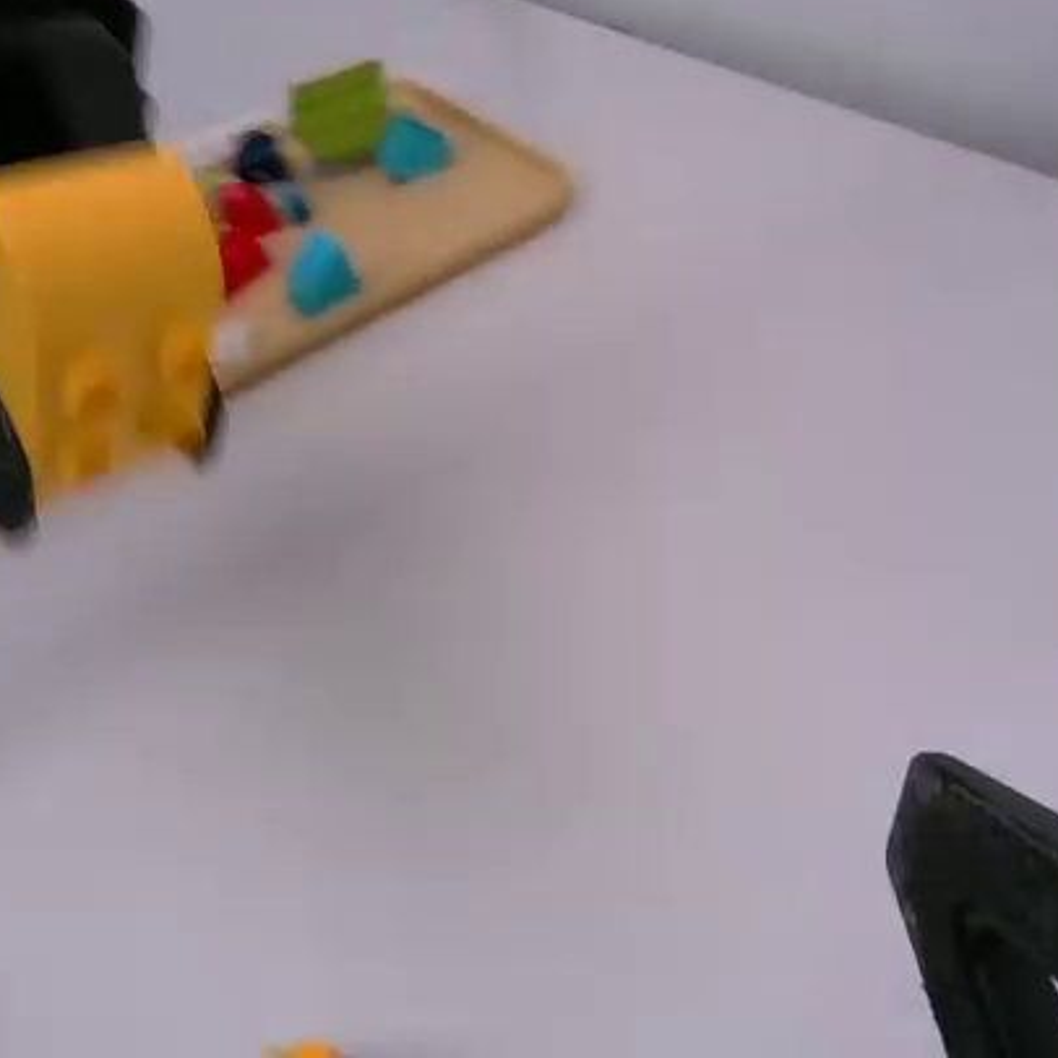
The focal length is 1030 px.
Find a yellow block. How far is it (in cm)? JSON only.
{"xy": [92, 264], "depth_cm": 14.3}
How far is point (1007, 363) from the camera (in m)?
0.358
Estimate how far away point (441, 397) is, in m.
0.452
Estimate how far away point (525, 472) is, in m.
0.398
